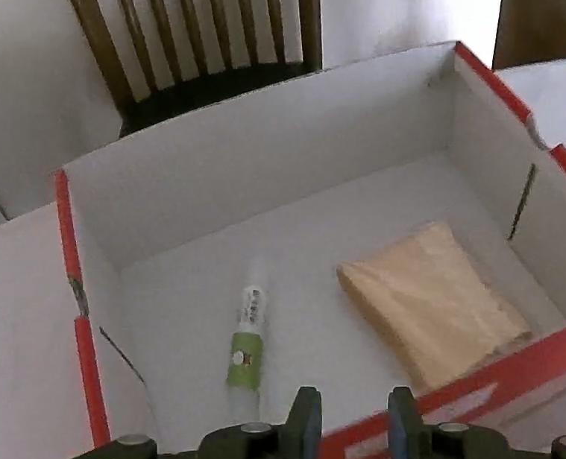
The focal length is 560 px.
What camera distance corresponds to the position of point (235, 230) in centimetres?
41.3

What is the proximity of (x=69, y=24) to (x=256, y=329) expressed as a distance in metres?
0.868

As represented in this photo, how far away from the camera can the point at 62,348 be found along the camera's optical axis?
1.228ft

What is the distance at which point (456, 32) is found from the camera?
4.249 feet

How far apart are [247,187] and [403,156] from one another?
0.125m

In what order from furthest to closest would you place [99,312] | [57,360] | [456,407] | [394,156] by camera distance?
[394,156]
[57,360]
[99,312]
[456,407]

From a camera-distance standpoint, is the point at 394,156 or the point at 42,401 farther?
the point at 394,156

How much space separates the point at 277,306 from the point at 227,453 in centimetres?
28.0

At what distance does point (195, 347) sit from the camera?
1.178 feet

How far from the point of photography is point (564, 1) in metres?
2.006

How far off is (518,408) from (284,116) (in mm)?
237

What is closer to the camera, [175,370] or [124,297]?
[175,370]

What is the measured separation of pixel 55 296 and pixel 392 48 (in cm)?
108.6

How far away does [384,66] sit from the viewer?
1.165 ft

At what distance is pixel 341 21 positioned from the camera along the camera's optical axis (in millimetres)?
1172

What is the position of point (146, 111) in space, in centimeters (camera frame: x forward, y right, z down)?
(107.1, -27.3, -23.4)

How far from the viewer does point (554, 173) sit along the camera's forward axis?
0.295m

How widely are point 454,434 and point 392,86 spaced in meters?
0.307

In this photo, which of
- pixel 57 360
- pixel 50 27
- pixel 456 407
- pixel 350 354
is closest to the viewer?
pixel 456 407

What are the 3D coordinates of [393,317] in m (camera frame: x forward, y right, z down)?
(0.325, 0.065, 0.052)

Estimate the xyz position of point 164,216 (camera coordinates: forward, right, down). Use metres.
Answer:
(0.385, -0.083, -0.010)

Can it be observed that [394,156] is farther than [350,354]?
Yes

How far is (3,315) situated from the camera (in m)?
0.399
